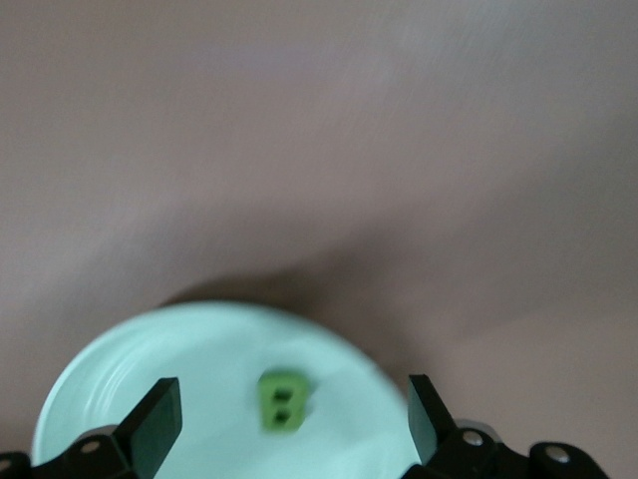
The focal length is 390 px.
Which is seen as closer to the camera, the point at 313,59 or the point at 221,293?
the point at 313,59

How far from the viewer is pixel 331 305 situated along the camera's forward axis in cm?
19.7

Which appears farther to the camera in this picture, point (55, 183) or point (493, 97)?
point (55, 183)

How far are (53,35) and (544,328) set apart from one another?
10.82 inches

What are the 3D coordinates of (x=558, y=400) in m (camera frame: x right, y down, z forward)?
(0.124, 0.084, 0.200)

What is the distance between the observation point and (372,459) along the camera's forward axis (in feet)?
0.664

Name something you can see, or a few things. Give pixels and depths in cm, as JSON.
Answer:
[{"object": "green letter", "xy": [281, 402], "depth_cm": 19.5}]

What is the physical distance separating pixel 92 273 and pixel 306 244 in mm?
116

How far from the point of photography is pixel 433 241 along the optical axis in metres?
0.186

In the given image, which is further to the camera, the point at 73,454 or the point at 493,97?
the point at 493,97

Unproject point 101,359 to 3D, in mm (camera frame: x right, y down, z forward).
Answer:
(-111, 60, 193)

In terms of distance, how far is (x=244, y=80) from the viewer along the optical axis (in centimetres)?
17.6

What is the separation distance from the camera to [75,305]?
0.208 metres

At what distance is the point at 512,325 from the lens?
193 millimetres

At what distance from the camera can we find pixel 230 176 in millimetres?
186

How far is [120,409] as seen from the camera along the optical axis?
0.208 meters

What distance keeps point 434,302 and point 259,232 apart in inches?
3.69
